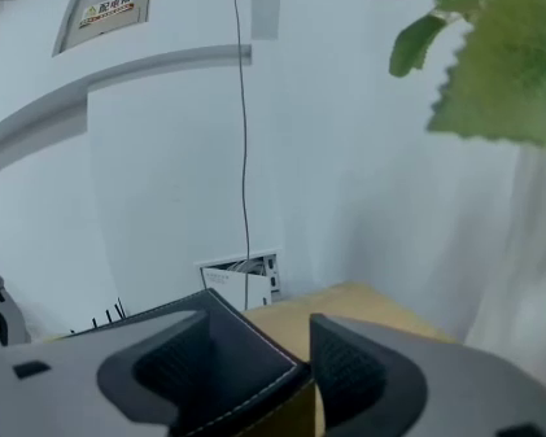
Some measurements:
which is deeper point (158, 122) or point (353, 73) point (158, 122)
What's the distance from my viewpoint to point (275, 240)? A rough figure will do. 75cm
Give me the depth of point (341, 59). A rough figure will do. 34cm
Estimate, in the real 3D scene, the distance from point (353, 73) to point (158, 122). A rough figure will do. 63cm
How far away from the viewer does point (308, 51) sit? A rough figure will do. 43cm
